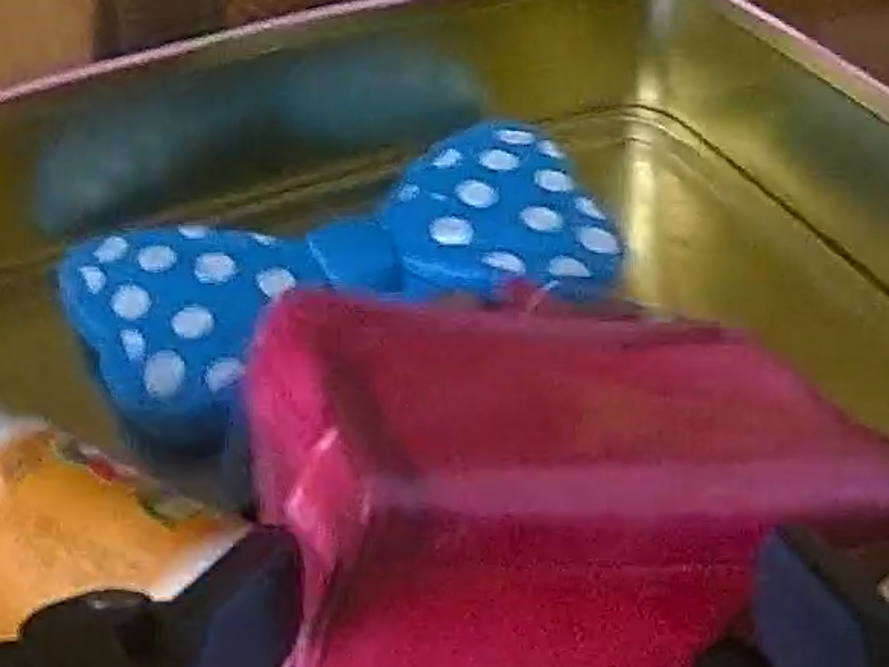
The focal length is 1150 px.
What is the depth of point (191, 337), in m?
0.29
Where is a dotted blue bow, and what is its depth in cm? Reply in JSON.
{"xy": [165, 303], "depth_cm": 29.4}
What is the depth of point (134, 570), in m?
0.18
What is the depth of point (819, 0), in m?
0.44
